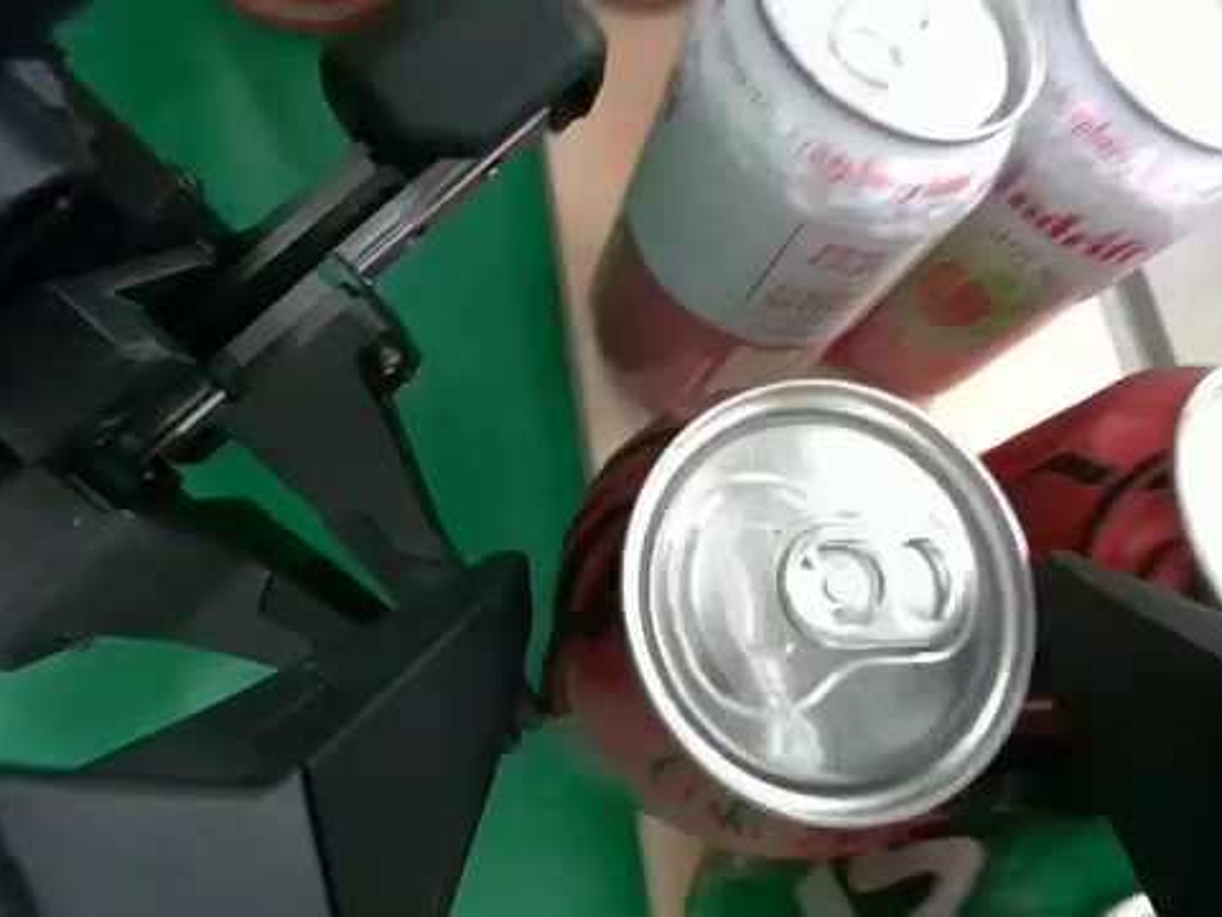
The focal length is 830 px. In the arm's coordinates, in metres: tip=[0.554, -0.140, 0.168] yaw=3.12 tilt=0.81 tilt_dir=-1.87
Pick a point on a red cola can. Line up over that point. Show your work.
Red cola can: at (800, 635)
Spot straight below the gripper: (799, 591)
Error right in the image ≈ -0.008 m
Error up in the image ≈ -0.009 m
Image right, in the arm's axes = (cos(yaw), sin(yaw)) = (cos(3.12), sin(3.12)) = (-1.000, 0.022)
Image up, in the arm's axes = (-sin(yaw), cos(yaw)) = (-0.022, -1.000)
Move = error right × image right + error up × image up = -0.008 × (-1.000, 0.022) + (-0.009) × (-0.022, -1.000) = (0.008, 0.009) m
New position = tip + move = (0.554, -0.140) + (0.008, 0.009) = (0.562, -0.131) m
Distance to move = √(0.008² + 0.009²) = 0.012 m
Lined up before the move (within 0.02 m)? 0.012 < 0.02, so yes
